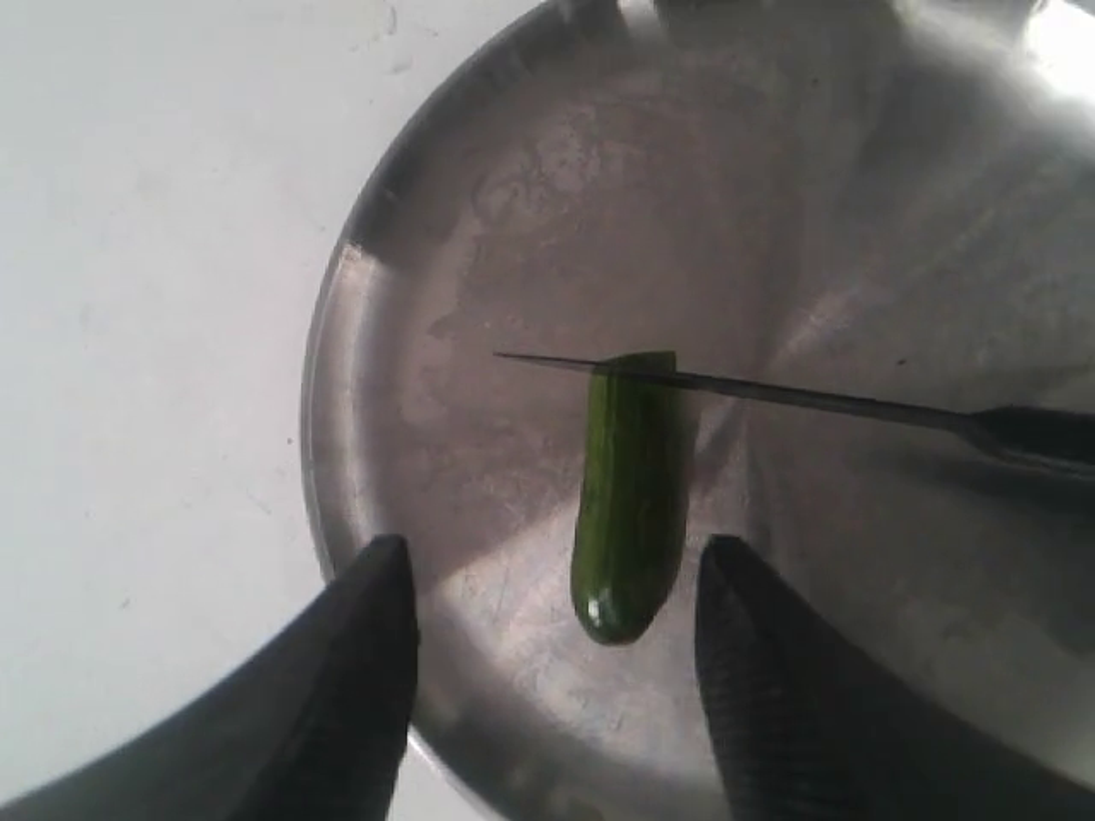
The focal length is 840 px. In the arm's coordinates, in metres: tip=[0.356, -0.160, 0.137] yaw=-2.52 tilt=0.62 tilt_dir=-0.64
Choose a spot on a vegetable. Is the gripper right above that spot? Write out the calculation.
Vegetable: pixel (628, 534)
Where the gripper would land: (630, 585)
Offset right in the picture ≈ 0.000 m
Offset up in the picture ≈ 0.012 m
Picture right, in the arm's axes = (cos(yaw), sin(yaw)) = (cos(-2.52), sin(-2.52)) = (-0.813, -0.582)
Picture up, in the arm's axes = (-sin(yaw), cos(yaw)) = (0.582, -0.813)
Move = offset right × picture right + offset up × picture up = 0.000 × (-0.813, -0.582) + 0.012 × (0.582, -0.813) = (0.007, -0.010) m
Target = tip + move = (0.356, -0.160) + (0.007, -0.010) = (0.363, -0.170) m
Length of the move = √(0.007² + (-0.010)²) = 0.012 m
Lined up (within 0.02 m)? 0.012 < 0.02, so yes
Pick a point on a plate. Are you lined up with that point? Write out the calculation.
Plate: pixel (818, 195)
Where the gripper would land: (630, 585)
Offset right in the picture ≈ 0.054 m
Offset up in the picture ≈ 0.109 m
Picture right, in the arm's axes = (cos(yaw), sin(yaw)) = (cos(-2.52), sin(-2.52)) = (-0.813, -0.582)
Picture up, in the arm's axes = (-sin(yaw), cos(yaw)) = (0.582, -0.813)
Move = offset right × picture right + offset up × picture up = 0.054 × (-0.813, -0.582) + 0.109 × (0.582, -0.813) = (0.020, -0.120) m
Target = tip + move = (0.356, -0.160) + (0.020, -0.120) = (0.376, -0.280) m
Length of the move = √(0.020² + (-0.120)²) = 0.122 m
Lined up (within 0.02 m)? 0.122 ≥ 0.02, so no
